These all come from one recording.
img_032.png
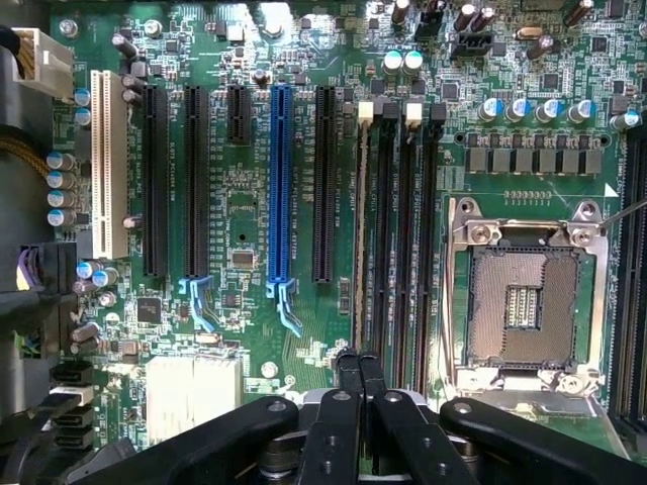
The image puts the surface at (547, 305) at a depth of 18.8 centimeters.
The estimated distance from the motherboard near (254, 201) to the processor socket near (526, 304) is 14.0 centimeters.
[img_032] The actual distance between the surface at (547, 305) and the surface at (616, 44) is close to 12.4 centimeters.
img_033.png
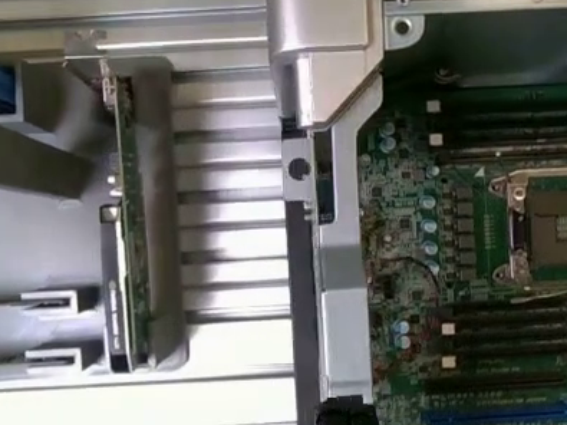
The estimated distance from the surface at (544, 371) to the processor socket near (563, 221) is 9.7 centimeters.
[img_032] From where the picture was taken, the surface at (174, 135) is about 19.3 centimeters away.
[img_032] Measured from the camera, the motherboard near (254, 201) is 19.4 centimeters away.
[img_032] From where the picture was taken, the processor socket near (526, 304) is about 18.9 centimeters away.
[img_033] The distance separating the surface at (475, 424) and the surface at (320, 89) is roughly 24.7 centimeters.
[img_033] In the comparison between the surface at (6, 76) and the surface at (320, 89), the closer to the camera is the surface at (320, 89).
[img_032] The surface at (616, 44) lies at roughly 18.1 centimeters from the camera.
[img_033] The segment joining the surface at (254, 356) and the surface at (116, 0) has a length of 25.6 centimeters.
